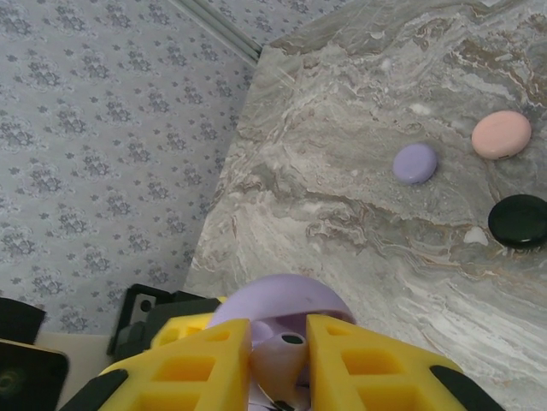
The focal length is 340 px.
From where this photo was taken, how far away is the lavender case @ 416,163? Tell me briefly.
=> Roughly 376 mm.
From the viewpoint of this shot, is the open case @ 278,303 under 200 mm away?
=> yes
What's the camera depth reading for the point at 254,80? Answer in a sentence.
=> Its depth is about 773 mm.
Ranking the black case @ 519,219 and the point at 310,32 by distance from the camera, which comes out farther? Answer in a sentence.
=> The point at 310,32 is the more distant one.
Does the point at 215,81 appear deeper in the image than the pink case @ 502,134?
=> yes
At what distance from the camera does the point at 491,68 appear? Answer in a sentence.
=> That's 370 mm.
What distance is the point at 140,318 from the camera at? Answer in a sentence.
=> Its depth is about 177 mm.
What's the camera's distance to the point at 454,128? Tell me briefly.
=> 378 mm.
